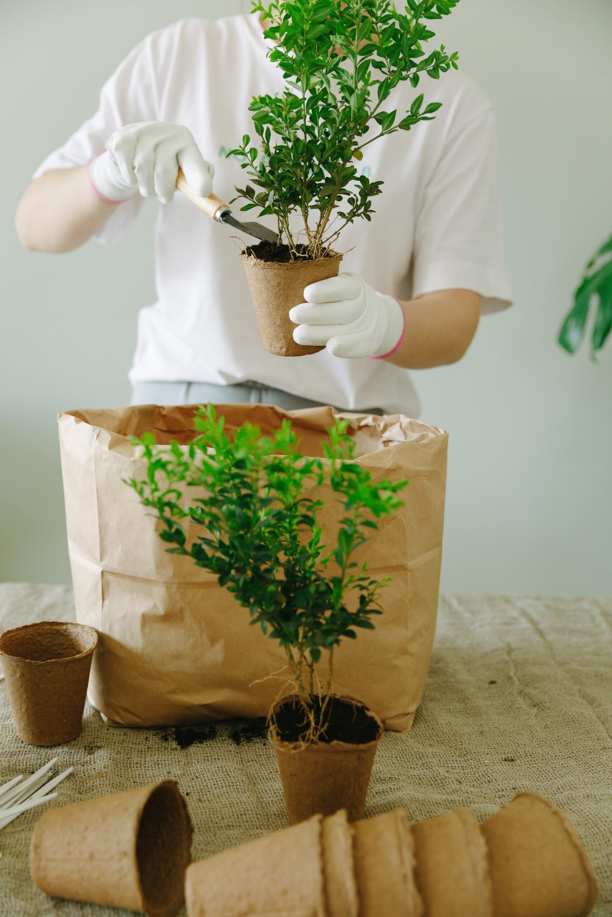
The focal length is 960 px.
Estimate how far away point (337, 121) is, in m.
0.763
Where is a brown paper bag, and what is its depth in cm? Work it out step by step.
Pixel: (188, 605)
Edges: (72, 575), (439, 575)
Span in pixels = 439 - 72 = 367 px
Real span: about 32.1 cm
Depth = focal length * real span / span in pixels = 960 * 32.1 / 367 = 84.0 cm
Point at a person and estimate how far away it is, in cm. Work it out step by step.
Pixel: (200, 259)
Edges: (53, 153), (501, 307)
Span in pixels = sqrt((501 - 53)^2 + (307 - 153)^2) = 474 px
Real span: about 58.6 cm
Depth = focal length * real span / span in pixels = 960 * 58.6 / 474 = 118.7 cm
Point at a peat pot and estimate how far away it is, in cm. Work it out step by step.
Pixel: (326, 757)
Edges: (317, 814), (334, 694)
Span in pixels = sqrt((334 - 317)^2 + (814 - 694)^2) = 121 px
Real span: about 9.0 cm
Depth = focal length * real span / span in pixels = 960 * 9.0 / 121 = 71.4 cm
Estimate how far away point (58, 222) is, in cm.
118.5
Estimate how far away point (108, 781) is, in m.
0.796
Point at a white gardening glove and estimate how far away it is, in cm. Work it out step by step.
Pixel: (150, 163)
Edges: (89, 169), (211, 163)
Span in pixels = sqrt((211 - 89)^2 + (169 - 163)^2) = 122 px
Real span: about 12.7 cm
Depth = focal length * real span / span in pixels = 960 * 12.7 / 122 = 99.9 cm
